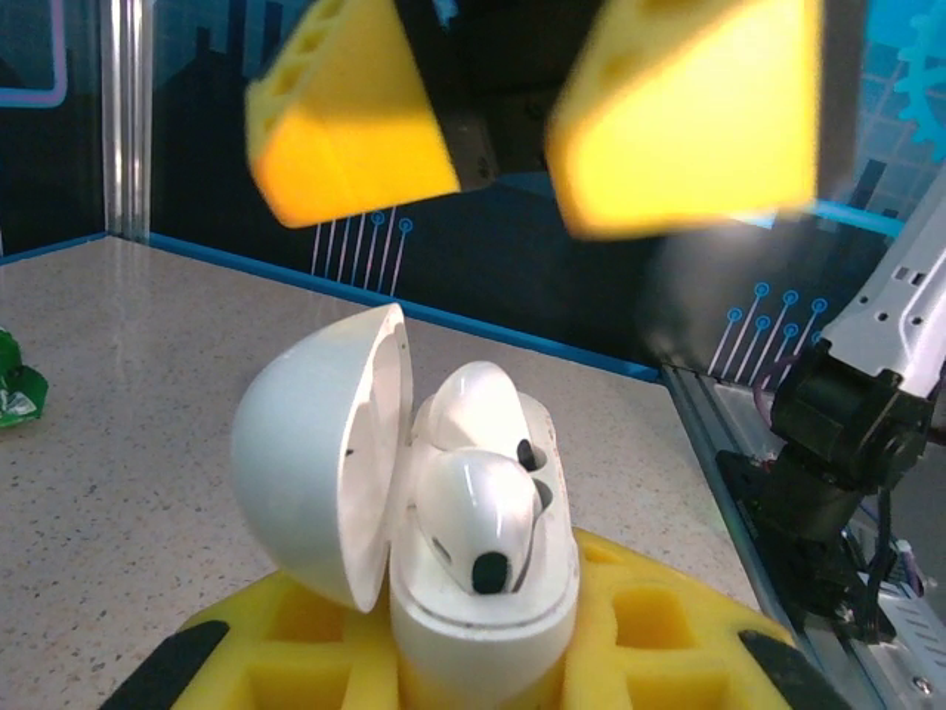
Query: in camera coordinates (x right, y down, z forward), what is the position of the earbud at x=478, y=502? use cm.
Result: (0.1, 1.5, 5.7)
